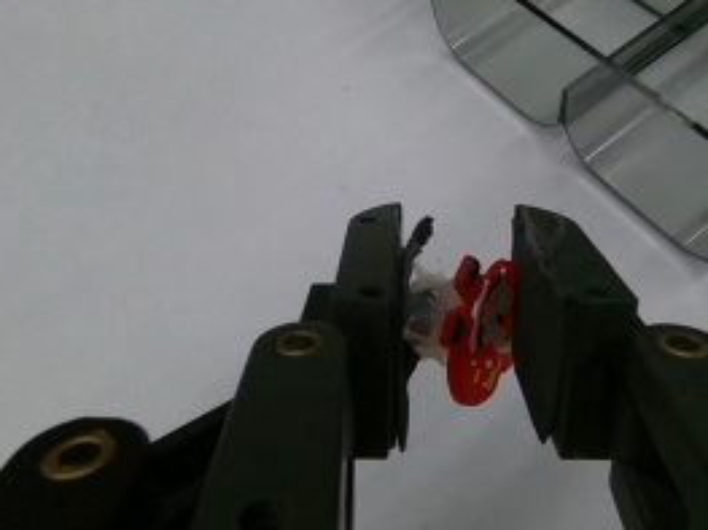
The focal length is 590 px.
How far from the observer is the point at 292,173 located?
192 millimetres

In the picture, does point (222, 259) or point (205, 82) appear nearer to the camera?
point (222, 259)

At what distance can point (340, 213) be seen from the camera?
18.1cm

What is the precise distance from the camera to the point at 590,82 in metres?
0.136

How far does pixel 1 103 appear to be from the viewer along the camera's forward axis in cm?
23.9

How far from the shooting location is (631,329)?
73 millimetres

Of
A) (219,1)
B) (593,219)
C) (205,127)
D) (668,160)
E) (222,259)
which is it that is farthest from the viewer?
(219,1)

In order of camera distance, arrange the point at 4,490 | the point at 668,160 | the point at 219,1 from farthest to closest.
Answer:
the point at 219,1, the point at 668,160, the point at 4,490

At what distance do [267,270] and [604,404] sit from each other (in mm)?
120

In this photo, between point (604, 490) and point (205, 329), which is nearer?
point (604, 490)

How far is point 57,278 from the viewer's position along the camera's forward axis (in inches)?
7.73

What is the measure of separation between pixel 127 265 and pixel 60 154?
59 mm

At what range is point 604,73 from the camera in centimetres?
12.9

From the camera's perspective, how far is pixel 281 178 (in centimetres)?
19.2

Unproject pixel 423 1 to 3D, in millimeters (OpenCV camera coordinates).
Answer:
(26, -98, 211)

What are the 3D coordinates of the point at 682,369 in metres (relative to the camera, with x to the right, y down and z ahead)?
(0.038, 0.012, 0.064)

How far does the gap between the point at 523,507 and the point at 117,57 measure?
0.215 metres

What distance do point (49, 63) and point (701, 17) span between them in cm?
23.9

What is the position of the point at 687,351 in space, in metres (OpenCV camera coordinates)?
(0.041, 0.011, 0.068)

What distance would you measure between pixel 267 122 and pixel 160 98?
0.046m

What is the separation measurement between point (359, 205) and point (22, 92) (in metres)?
0.150

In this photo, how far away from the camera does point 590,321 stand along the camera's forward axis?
73mm

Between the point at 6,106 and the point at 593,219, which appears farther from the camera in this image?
the point at 6,106
